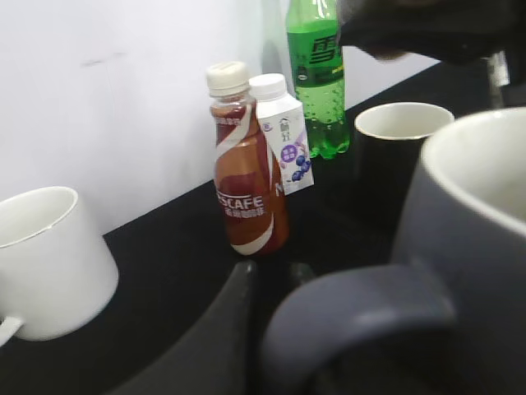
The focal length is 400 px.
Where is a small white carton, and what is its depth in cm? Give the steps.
Position in the image: (283, 137)
Opposite edges: (267, 74), (305, 188)
Apparent size = √((305 − 267)² + (188 − 74)²) = 120 px
Actual size ≈ 12.8 cm
Depth = focal length × actual size ÷ apparent size = 400 × 12.8 ÷ 120 = 42.7 cm
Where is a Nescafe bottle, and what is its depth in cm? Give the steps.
Position in the image: (246, 164)
Opposite edges: (228, 62), (260, 254)
Apparent size = √((260 − 228)² + (254 − 62)²) = 195 px
Actual size ≈ 15.9 cm
Depth = focal length × actual size ÷ apparent size = 400 × 15.9 ÷ 195 = 32.6 cm
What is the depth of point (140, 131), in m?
0.425
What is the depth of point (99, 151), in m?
0.403
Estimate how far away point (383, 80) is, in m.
0.679
